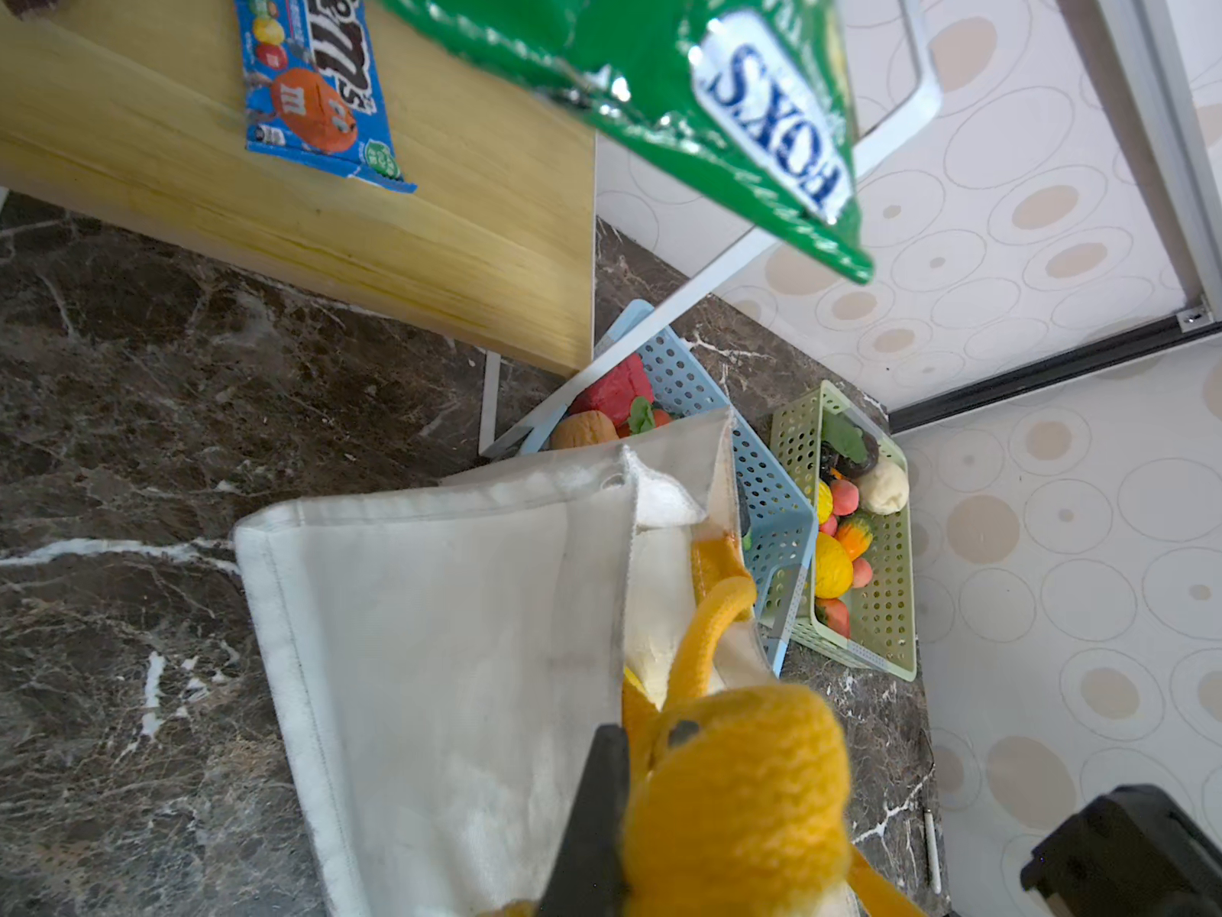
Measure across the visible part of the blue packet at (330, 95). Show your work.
Physical size ~ 5.8 cm
Opposite edges: (246, 103), (380, 91)
Size in pixels = sqrt((380 - 246)**2 + (103 - 91)**2) = 135 px
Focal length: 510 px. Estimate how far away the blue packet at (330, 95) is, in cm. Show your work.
Distance = focal length * physical size / size in pixels = 510 * 5.8 / 135 = 21.9 cm
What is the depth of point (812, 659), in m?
0.622
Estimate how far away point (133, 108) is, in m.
0.191
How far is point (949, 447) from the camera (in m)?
0.917
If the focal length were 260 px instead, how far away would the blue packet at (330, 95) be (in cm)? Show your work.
Distance = focal length * physical size / size in pixels = 260 * 5.8 / 135 = 11.2 cm
